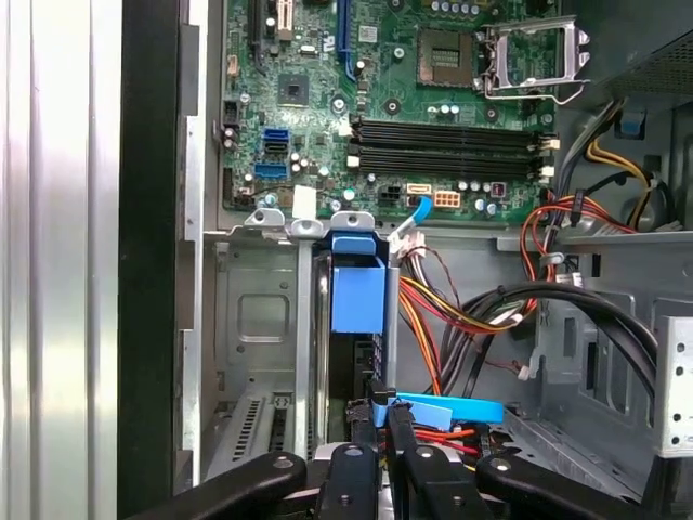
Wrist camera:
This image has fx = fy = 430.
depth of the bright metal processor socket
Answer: Its depth is about 320 mm.
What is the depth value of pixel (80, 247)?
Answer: Maybe 310 mm.
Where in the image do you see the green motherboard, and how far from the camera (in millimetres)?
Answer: (325, 96), 306 mm
